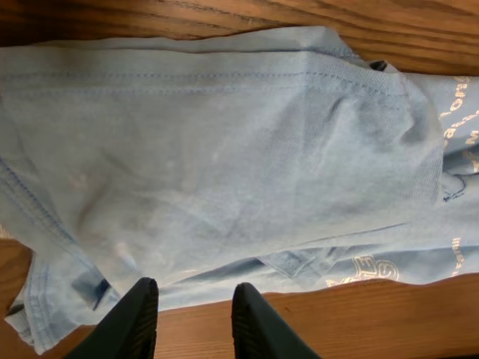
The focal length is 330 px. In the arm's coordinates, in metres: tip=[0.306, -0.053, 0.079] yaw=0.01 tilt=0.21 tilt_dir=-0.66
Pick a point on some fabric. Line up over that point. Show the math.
Fabric: at (211, 164)
Spot straight below the gripper: (171, 167)
Error right in the image ≈ 0.019 m
Error up in the image ≈ 0.001 m
Image right, in the arm's axes = (cos(yaw), sin(yaw)) = (cos(0.01), sin(0.01)) = (1.000, 0.010)
Image up, in the arm's axes = (-sin(yaw), cos(yaw)) = (-0.010, 1.000)
Move = error right × image right + error up × image up = 0.019 × (1.000, 0.010) + 0.001 × (-0.010, 1.000) = (0.019, 0.001) m
Goal = tip + move = (0.306, -0.053) + (0.019, 0.001) = (0.325, -0.052) m
Length of the move = √(0.019² + 0.001²) = 0.019 m
Lined up to begin with (within 0.02 m)? 0.019 < 0.02, so yes
